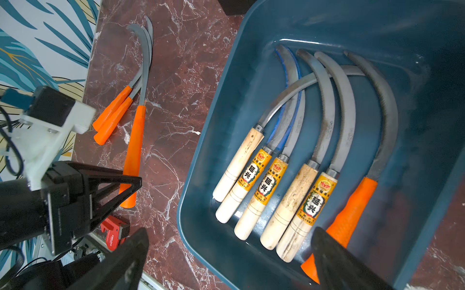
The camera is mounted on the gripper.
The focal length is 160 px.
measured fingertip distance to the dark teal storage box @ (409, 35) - 28 centimetres
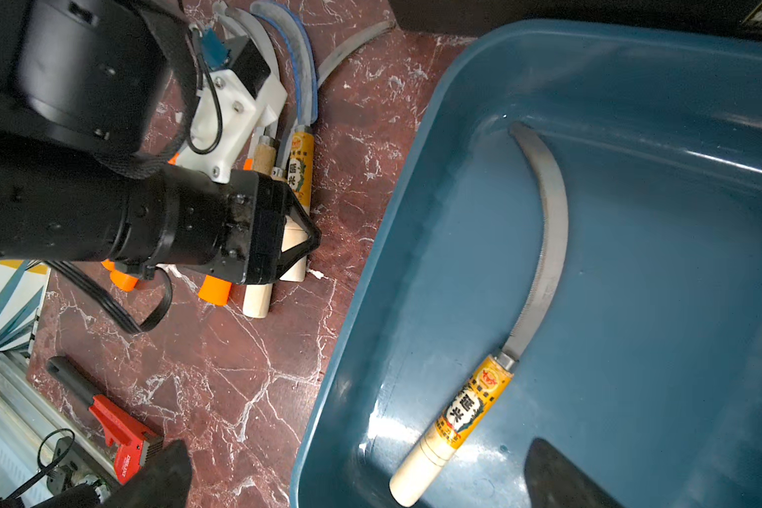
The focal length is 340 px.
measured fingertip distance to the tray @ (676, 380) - 24 centimetres
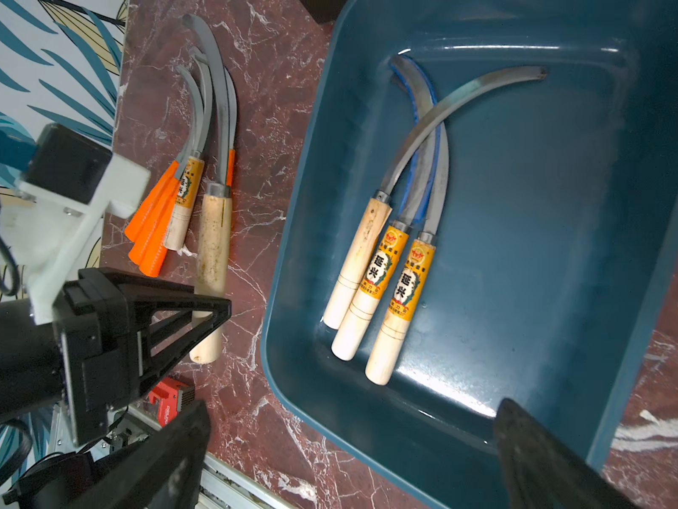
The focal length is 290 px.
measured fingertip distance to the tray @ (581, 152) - 25 centimetres
